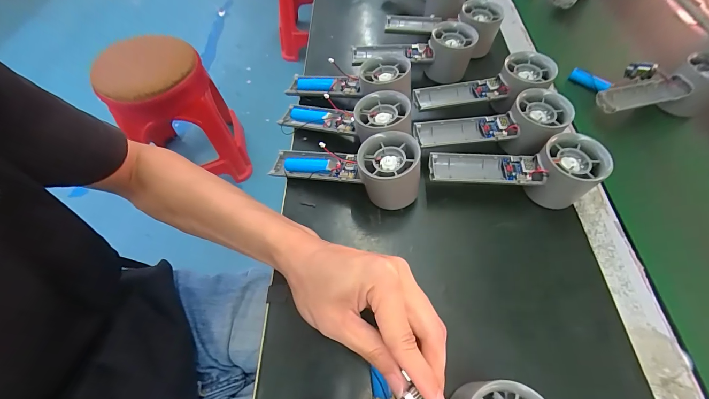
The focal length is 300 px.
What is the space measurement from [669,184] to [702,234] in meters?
0.090

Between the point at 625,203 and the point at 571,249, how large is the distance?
11.75 inches

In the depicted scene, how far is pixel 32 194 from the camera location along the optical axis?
0.230 metres

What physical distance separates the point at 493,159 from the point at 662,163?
0.322 m

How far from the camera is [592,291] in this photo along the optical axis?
0.272m

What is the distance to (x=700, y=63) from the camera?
374 mm

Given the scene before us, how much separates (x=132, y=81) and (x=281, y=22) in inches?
26.82

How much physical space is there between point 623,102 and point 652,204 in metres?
0.211

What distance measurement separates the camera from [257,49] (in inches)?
57.10

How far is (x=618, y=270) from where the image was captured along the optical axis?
0.931 ft

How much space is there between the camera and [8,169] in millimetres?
213

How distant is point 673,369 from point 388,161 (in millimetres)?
283

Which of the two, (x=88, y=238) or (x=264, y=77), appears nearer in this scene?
(x=88, y=238)

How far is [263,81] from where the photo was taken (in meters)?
1.391

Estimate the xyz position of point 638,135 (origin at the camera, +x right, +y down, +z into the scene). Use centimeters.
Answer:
(40.3, -9.1, 43.1)

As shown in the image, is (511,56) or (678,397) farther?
(511,56)

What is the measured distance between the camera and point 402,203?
29.9cm

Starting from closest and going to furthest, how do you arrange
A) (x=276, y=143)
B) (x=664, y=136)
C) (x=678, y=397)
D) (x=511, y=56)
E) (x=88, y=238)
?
(x=678, y=397) → (x=88, y=238) → (x=511, y=56) → (x=664, y=136) → (x=276, y=143)

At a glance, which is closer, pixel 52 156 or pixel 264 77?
pixel 52 156

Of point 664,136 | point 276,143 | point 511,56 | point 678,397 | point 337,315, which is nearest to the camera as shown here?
point 337,315

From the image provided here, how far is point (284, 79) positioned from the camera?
1384 mm

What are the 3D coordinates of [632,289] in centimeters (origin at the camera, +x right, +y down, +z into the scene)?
(25.1, 8.1, 27.4)

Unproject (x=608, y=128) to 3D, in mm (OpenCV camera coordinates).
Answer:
(371, -104, 444)
